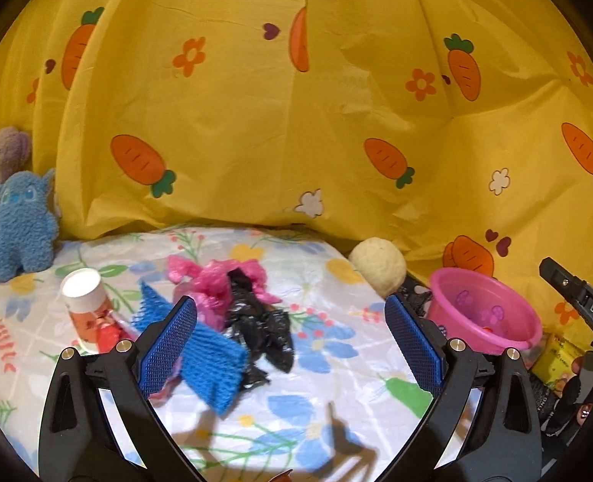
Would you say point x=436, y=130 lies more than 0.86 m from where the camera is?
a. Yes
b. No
b. No

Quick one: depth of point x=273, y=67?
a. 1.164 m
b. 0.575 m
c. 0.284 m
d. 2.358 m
c. 0.284 m

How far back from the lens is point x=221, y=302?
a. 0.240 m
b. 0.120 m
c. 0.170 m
a. 0.240 m

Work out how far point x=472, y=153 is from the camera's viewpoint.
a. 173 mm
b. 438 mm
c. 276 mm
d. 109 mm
b. 438 mm

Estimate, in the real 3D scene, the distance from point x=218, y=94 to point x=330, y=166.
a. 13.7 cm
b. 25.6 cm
b. 25.6 cm

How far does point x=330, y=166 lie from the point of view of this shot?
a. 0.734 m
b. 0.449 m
b. 0.449 m

